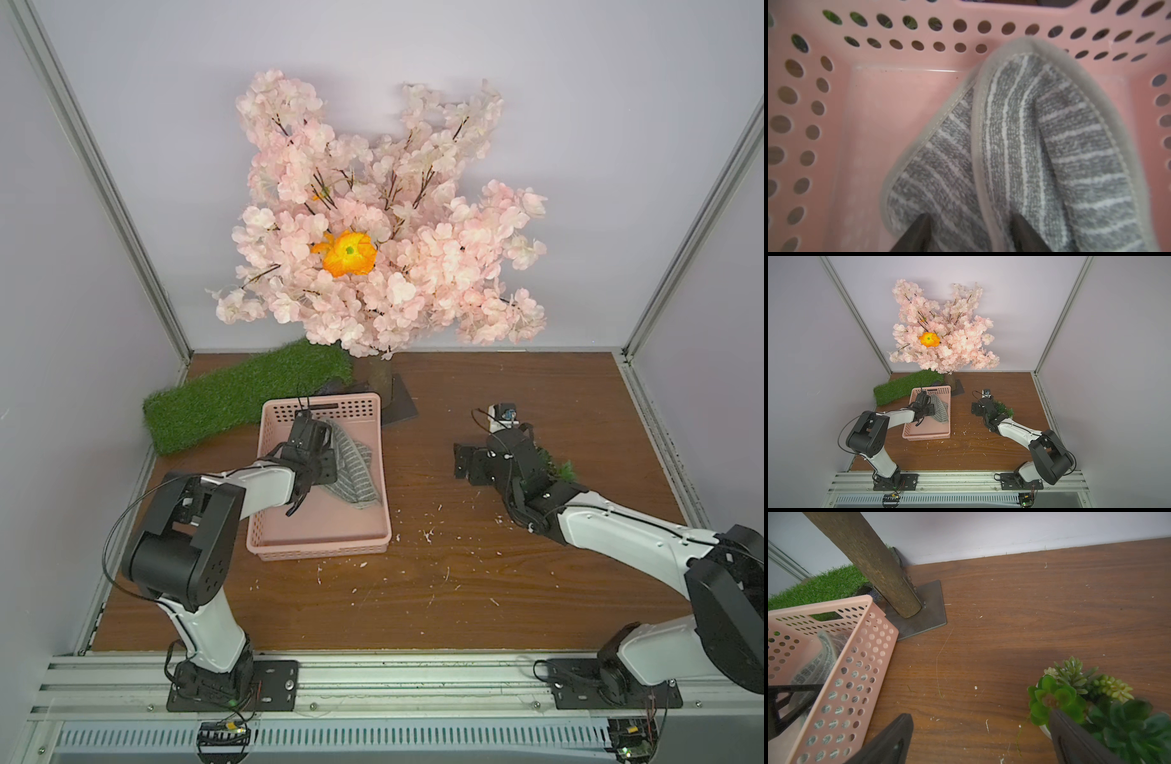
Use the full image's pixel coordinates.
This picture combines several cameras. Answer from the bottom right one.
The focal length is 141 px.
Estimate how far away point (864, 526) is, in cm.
20.4
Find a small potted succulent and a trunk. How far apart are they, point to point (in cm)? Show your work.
Small potted succulent: pixel (1073, 692), depth ≈ 13.7 cm
Trunk: pixel (872, 562), depth ≈ 22.5 cm
Offset in the image plane ≈ 30.5 cm
Depth offset = 22.5 - 13.7 = 8.8 cm
Distance = √(offset in the image plane² + depth offset²) = √(30.5² + 8.8²) = 31.7 cm
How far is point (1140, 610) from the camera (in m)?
0.24
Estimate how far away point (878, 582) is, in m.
0.25
